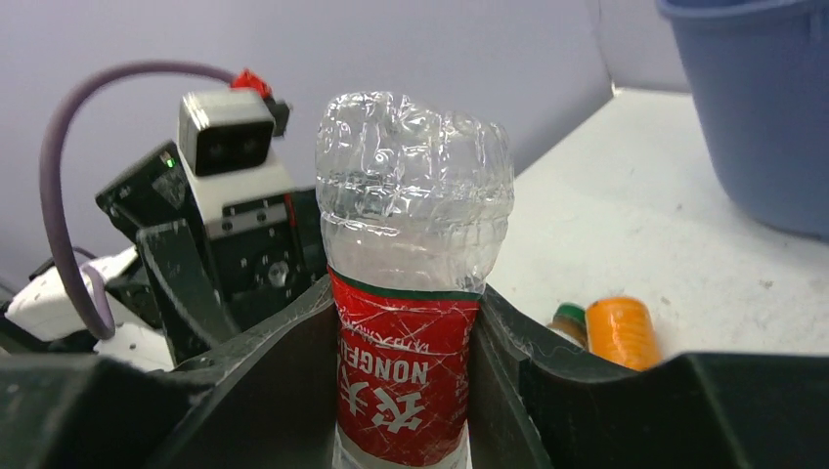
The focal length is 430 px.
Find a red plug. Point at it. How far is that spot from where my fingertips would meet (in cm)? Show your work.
Where the fingertips would meet: at (402, 286), depth ~ 14.9 cm
Red plug: at (252, 81), depth ~ 23.3 cm
Ahead = object depth - fingertip depth = 23.3 - 14.9 = 8.4 cm
Right of the fingertips ~ -8.4 cm
Down from the fingertips ~ -10.2 cm
Straight-line distance = sqrt(ahead**2 + right**2 + down**2) = sqrt(8.4**2 + (-8.4)**2 + (-10.2)**2) = 15.7 cm
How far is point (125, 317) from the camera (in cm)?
36.1
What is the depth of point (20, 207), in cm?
57.9
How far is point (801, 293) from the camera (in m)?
0.404
